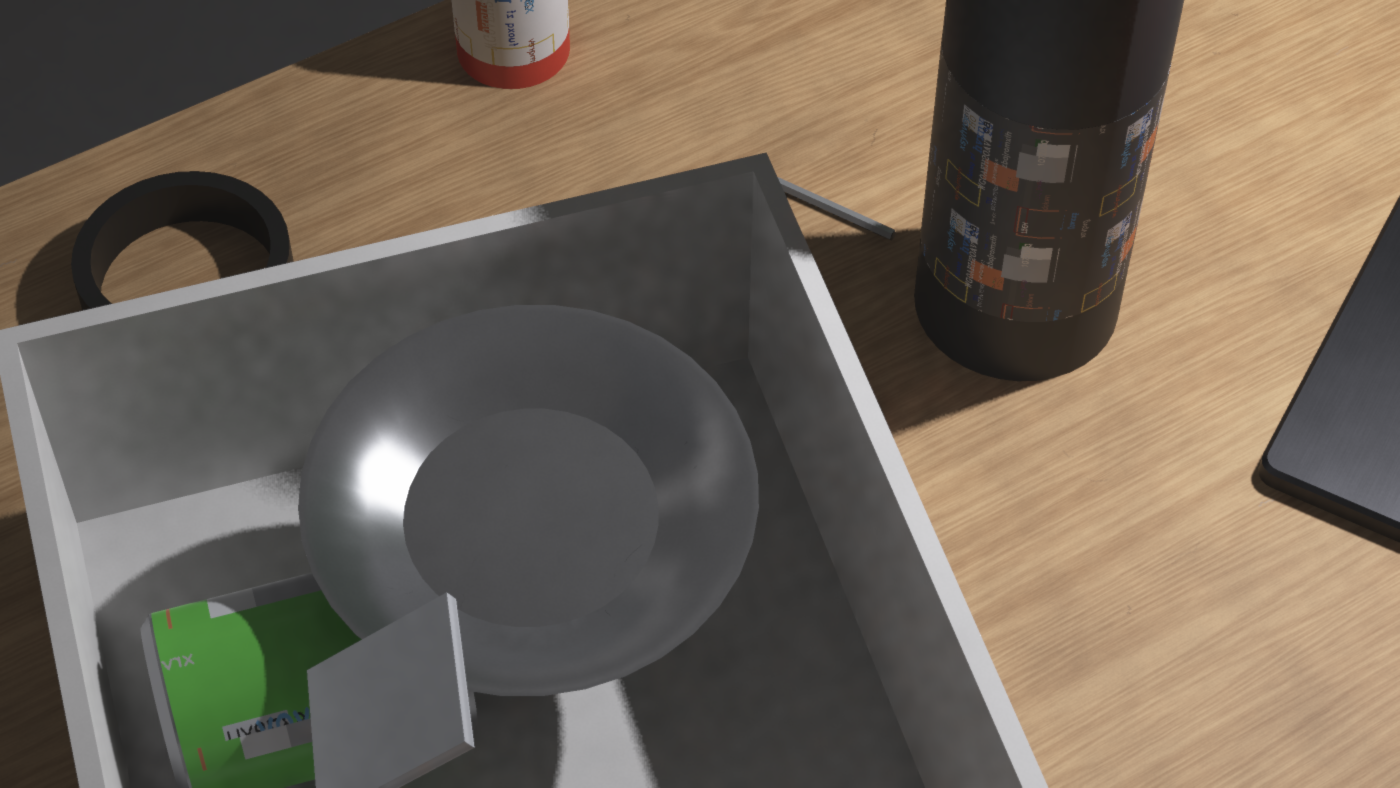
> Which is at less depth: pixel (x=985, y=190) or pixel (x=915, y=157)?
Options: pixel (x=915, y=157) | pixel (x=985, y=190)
pixel (x=985, y=190)
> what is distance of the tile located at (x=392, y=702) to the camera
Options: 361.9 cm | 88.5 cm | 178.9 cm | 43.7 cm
88.5 cm
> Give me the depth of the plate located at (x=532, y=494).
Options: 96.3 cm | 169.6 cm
96.3 cm
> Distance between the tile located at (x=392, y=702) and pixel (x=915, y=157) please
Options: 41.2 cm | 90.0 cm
41.2 cm
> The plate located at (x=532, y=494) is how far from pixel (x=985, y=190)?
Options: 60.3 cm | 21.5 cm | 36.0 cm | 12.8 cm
21.5 cm
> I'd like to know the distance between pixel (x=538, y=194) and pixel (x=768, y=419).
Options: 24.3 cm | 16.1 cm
16.1 cm
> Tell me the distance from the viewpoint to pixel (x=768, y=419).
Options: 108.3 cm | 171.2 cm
108.3 cm
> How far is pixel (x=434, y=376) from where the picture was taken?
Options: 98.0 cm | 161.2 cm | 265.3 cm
98.0 cm
